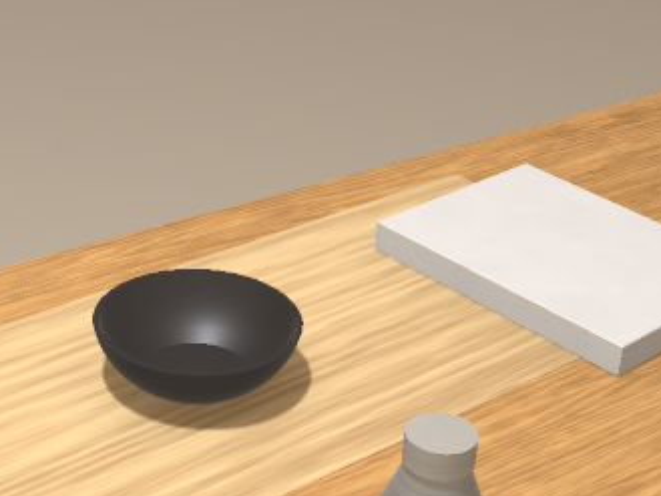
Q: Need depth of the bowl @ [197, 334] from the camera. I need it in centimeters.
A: roughly 97.1 centimeters
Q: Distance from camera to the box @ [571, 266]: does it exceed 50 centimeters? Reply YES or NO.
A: YES
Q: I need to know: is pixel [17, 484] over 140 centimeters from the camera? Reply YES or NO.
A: NO
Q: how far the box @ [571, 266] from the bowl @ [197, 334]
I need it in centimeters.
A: roughly 24.1 centimeters
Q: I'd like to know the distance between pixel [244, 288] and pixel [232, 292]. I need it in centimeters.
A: roughly 0.8 centimeters
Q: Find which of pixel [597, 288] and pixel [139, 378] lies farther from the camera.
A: pixel [597, 288]
